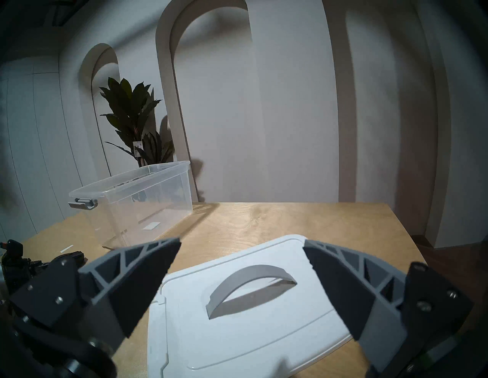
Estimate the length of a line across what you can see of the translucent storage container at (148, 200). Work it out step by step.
Actual size: about 26.8 cm
Edges: (90, 221), (190, 189)
Size in pixels = sqrt((190 - 90)^2 + (221 - 189)^2) = 105 px
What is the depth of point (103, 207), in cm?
34.2
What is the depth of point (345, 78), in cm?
118.7
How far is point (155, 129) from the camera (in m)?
1.592
